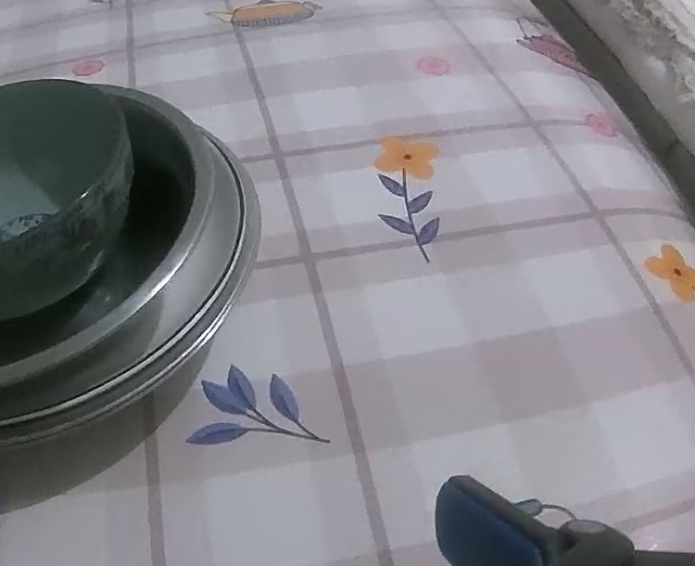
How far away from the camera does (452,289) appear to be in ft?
0.97

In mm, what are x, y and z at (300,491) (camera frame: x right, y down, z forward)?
(-15, 71, 229)

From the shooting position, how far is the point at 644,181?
0.36m

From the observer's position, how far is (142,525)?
0.22 metres

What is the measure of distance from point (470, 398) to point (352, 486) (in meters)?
0.06

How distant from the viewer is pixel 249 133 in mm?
370

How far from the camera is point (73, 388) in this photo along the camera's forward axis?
7.76 inches

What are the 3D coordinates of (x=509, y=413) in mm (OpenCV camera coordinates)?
(62, 48, 253)

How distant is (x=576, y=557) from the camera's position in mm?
83

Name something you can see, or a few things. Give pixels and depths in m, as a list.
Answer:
- checked tablecloth (435, 329): 0.280 m
- worn padded rail (694, 32): 0.390 m

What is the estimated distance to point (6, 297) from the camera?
0.23 meters

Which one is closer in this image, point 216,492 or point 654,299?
point 216,492

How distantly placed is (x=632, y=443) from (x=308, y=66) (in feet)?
0.96

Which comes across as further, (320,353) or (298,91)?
(298,91)

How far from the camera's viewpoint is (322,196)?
33.4 centimetres

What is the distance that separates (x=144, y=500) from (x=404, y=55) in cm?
32.3

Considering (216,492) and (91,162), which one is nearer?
(216,492)

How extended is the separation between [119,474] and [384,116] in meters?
0.24
